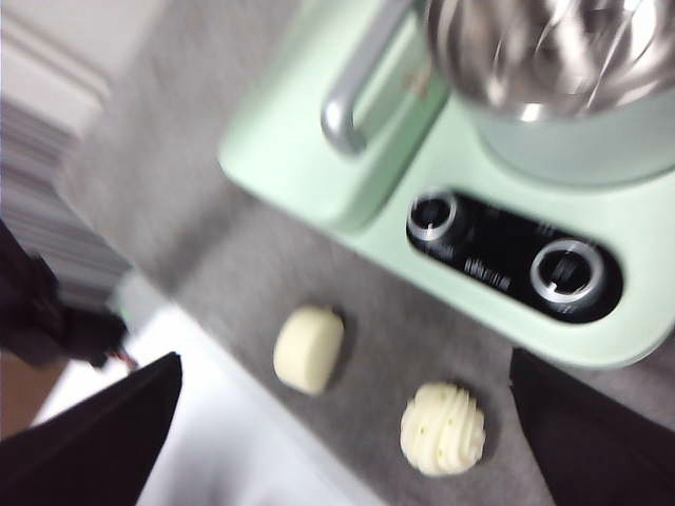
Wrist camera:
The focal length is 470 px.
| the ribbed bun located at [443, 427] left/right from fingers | right by 60 millimeters |
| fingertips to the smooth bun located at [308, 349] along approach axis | 204 millimeters |
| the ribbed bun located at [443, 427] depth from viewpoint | 298 millimeters |
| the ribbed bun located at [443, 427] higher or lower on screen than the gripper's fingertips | lower |
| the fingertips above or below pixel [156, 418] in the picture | above |
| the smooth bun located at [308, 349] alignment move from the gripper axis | left by 29 millimeters / down by 127 millimeters |
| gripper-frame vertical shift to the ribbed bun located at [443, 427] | down by 138 millimeters |
